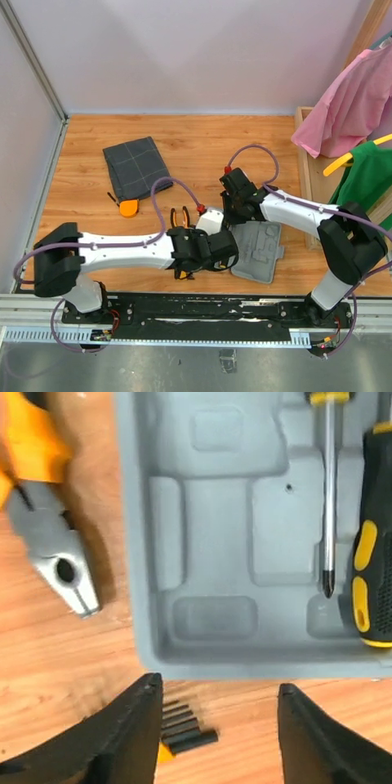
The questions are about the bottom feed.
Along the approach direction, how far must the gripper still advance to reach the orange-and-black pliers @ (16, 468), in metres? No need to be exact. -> 0.08 metres
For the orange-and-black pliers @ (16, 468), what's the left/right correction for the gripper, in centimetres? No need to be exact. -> Left 8 centimetres
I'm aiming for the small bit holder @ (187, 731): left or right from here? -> Left
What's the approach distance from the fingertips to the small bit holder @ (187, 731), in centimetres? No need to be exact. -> 2 centimetres
